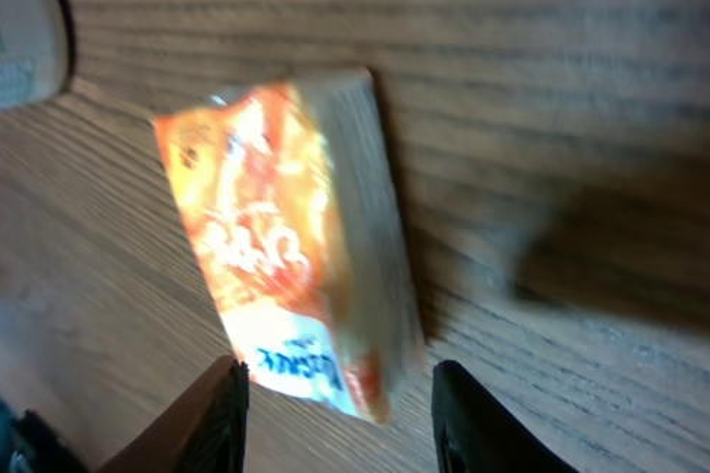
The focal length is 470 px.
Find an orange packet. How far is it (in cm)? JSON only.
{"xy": [276, 160], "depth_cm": 9.1}
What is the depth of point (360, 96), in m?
0.097
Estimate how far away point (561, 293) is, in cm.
9.7
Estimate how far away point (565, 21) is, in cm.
7.8
